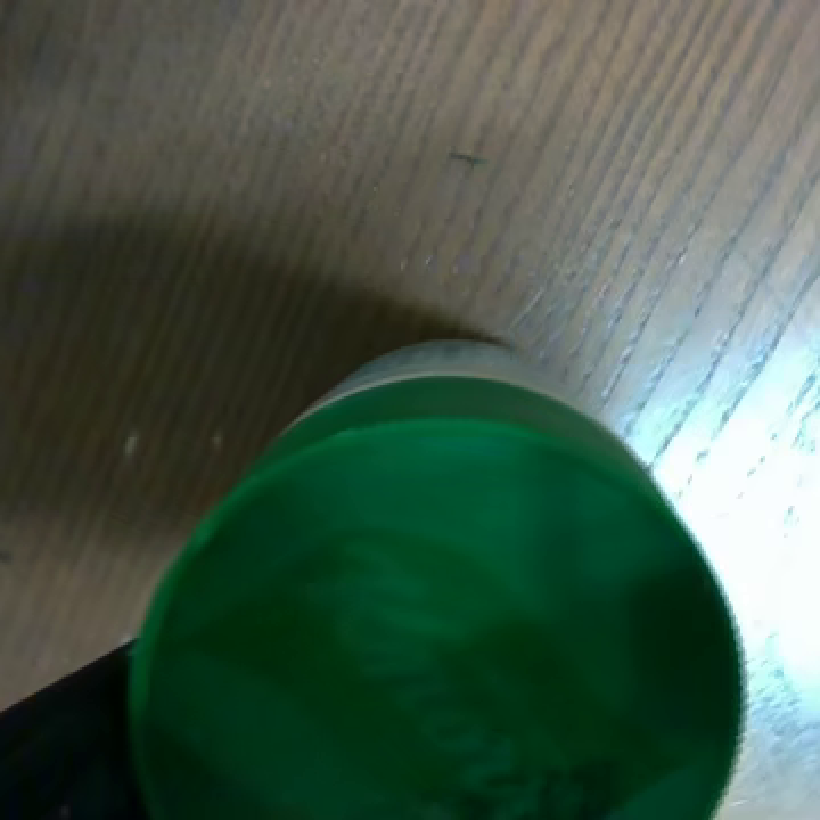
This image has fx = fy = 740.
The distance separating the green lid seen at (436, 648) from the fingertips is 2.0 centimetres.
